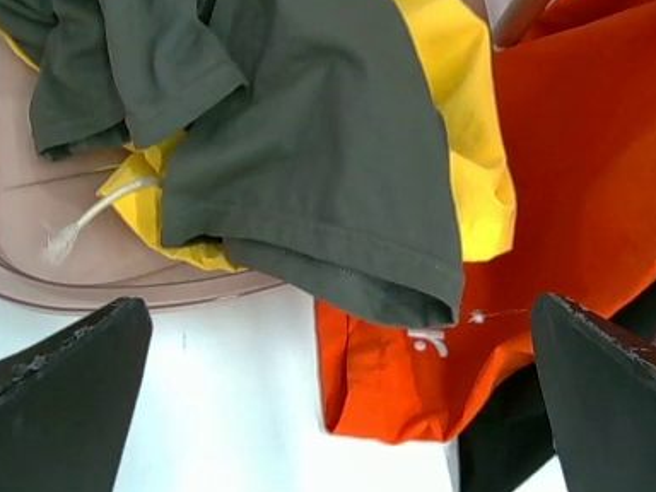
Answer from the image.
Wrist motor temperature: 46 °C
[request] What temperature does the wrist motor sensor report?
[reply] 46 °C
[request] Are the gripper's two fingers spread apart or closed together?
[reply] Spread apart
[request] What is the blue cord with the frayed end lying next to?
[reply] The cord is white, not blue; it's next to yellow fabric.
[request] checking depth order, pixel (525, 240) or pixel (591, 332) nearer the camera? Tell me briefly.
[reply] Pixel (591, 332), by the look of it.
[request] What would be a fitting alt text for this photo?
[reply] A robot gripper reaches toward a pile of colorful fabric on and beside a container on a white surface.
[request] How much is the distance from pixel (407, 99) to the point at (272, 108)? (in mm) Answer in a sentence.
[reply] They're about 76 millimetres apart.
[request] Please tell me the depth of the point at (272, 108) as seen from the camera. (in mm) Answer in a sentence.
[reply] The point at (272, 108) sits about 354 millimetres away.
